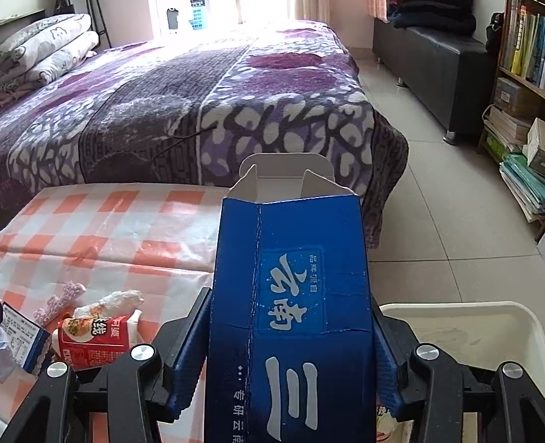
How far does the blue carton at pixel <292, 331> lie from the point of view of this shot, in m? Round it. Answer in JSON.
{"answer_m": 0.09}
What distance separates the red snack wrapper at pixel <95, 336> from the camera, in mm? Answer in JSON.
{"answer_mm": 225}
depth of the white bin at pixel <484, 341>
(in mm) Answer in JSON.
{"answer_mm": 290}
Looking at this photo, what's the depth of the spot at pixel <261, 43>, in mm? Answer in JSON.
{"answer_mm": 864}
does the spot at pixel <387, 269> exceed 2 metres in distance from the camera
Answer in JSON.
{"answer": false}
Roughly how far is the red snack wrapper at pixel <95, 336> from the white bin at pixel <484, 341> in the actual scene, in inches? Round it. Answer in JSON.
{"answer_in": 17}
